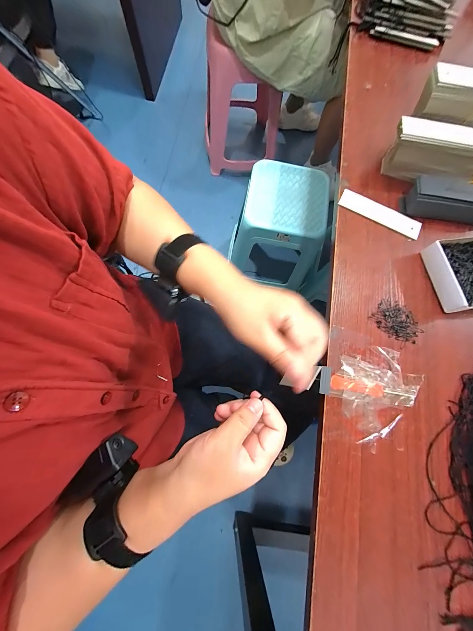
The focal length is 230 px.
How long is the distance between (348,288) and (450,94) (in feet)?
0.893

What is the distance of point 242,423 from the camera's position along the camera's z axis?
0.656 ft

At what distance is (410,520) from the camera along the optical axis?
248 mm

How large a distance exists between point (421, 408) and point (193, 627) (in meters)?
1.934

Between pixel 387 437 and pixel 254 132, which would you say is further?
pixel 254 132

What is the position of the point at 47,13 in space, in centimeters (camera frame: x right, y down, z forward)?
(-82.3, -131.6, 101.0)

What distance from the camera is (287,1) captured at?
27.00 inches

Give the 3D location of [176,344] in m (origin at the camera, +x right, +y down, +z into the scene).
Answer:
(-0.105, 0.052, 0.410)

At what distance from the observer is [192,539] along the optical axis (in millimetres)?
1832

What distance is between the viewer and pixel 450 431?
0.278 m

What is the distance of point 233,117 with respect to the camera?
1369 millimetres

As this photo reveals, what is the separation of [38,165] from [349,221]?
361mm

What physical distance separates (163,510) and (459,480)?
1.055 feet

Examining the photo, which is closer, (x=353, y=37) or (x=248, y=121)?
(x=353, y=37)

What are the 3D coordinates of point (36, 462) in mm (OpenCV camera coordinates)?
(-145, 106, 168)

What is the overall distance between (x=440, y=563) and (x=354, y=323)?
262 mm

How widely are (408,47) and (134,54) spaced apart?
71.25 inches

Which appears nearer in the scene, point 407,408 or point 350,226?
point 407,408

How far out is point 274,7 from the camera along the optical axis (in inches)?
26.13

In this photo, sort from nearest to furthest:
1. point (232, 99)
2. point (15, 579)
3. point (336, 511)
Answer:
point (15, 579) → point (336, 511) → point (232, 99)

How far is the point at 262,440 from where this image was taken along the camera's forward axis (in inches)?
8.25

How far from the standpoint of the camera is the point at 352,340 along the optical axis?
29.9 cm

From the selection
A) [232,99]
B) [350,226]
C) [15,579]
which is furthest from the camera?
[232,99]
